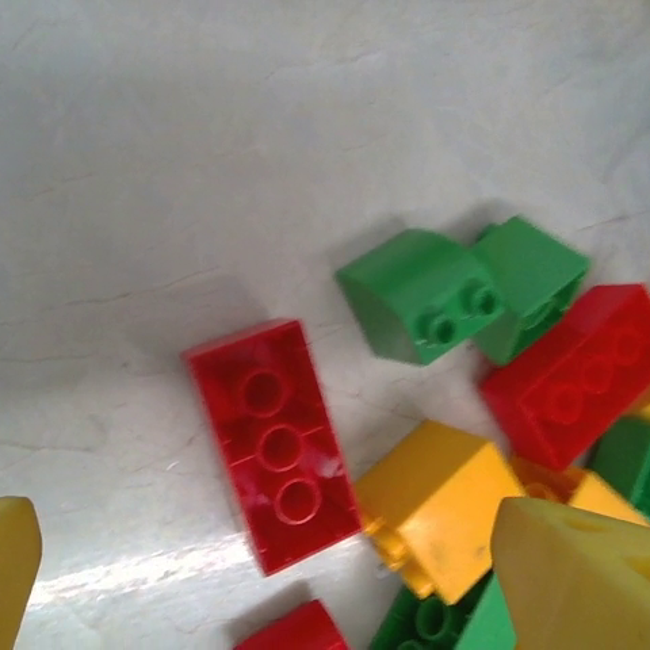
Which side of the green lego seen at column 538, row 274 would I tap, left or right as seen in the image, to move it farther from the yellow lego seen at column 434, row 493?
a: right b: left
b: left
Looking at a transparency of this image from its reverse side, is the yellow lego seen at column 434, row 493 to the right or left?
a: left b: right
a: left
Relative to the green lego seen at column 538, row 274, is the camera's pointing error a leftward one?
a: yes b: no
a: yes
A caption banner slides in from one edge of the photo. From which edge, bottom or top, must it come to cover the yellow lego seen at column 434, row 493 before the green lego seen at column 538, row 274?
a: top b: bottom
b: bottom
